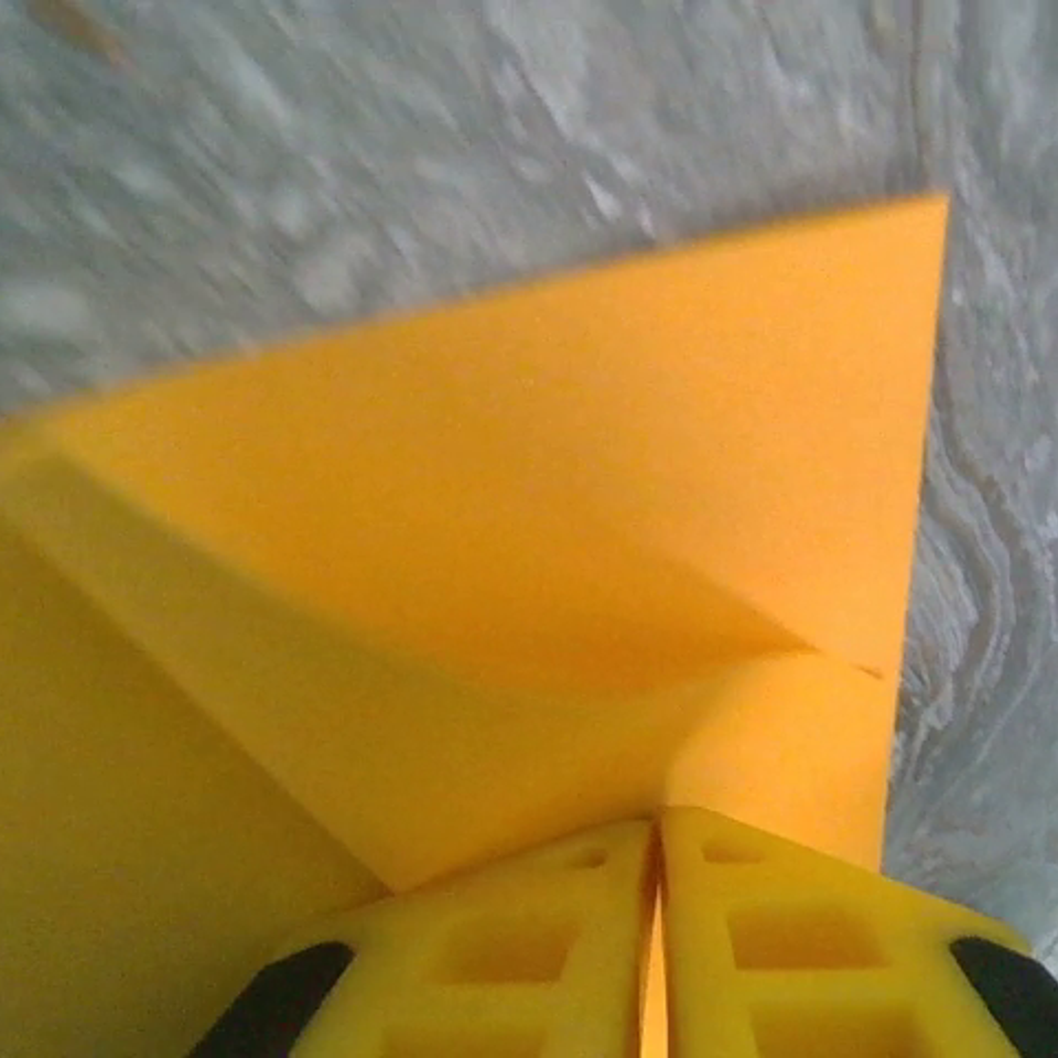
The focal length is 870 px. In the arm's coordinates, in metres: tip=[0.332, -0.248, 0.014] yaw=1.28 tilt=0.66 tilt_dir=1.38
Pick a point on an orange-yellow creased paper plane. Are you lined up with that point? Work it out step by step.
Orange-yellow creased paper plane: at (393, 605)
Spot straight below the gripper: (641, 853)
Gap right in the image ≈ -0.025 m
Gap up in the image ≈ 0.038 m
Image right, in the arm's axes = (cos(yaw), sin(yaw)) = (cos(1.28), sin(1.28)) = (0.287, 0.958)
Image up, in the arm's axes = (-sin(yaw), cos(yaw)) = (-0.958, 0.287)
Move = gap right × image right + gap up × image up = -0.025 × (0.287, 0.958) + 0.038 × (-0.958, 0.287) = (-0.044, -0.013) m
New position = tip + move = (0.332, -0.248) + (-0.044, -0.013) = (0.288, -0.261) m
Distance to move = √((-0.044)² + (-0.013)²) = 0.046 m
Lined up (within 0.02 m)? 0.046 ≥ 0.02, so no
